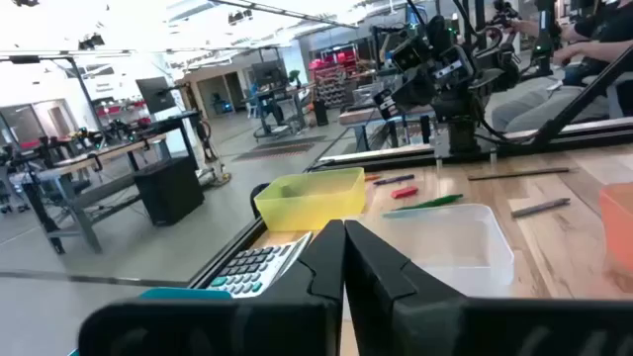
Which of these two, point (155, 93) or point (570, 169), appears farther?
point (155, 93)

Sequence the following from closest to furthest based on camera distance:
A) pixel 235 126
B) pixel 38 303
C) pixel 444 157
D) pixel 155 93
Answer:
1. pixel 444 157
2. pixel 38 303
3. pixel 155 93
4. pixel 235 126

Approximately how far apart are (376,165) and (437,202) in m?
0.251

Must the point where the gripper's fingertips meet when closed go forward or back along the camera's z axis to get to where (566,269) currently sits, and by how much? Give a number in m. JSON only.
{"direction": "forward", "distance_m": 0.226}

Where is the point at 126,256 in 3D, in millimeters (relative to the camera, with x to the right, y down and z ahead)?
(-1734, 682, 2861)

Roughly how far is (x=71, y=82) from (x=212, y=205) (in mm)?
2515

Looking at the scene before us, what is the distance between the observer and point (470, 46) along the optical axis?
1.806 feet

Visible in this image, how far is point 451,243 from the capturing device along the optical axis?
1.302 feet

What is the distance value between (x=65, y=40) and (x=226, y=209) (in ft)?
9.848

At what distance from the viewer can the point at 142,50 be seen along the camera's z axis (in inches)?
176.12

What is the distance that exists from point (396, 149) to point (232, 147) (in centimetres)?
509.5

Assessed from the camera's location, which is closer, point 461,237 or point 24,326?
point 461,237

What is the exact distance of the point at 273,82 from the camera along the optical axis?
5.271 metres

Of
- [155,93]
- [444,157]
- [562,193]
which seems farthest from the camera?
[155,93]

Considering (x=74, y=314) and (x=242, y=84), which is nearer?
(x=74, y=314)

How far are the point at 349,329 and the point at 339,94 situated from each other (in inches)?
203.01

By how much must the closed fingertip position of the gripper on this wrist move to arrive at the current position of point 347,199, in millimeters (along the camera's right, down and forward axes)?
(36, 11, 409)

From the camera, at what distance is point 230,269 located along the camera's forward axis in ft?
1.516

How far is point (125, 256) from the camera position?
2.867 metres

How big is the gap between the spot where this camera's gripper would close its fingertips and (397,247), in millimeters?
336

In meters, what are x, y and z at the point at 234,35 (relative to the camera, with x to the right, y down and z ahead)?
(-1.308, -2.274, 4.975)

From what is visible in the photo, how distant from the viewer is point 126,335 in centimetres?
3.4

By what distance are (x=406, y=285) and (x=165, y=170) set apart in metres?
3.659

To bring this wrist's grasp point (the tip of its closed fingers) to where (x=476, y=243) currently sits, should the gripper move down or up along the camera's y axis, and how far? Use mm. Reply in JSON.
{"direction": "down", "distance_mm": 56}

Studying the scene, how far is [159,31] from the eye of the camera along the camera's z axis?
454.9cm

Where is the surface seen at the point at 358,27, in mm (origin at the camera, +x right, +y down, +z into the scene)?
(612, -2366, 4913)

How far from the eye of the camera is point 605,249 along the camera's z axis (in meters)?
0.350
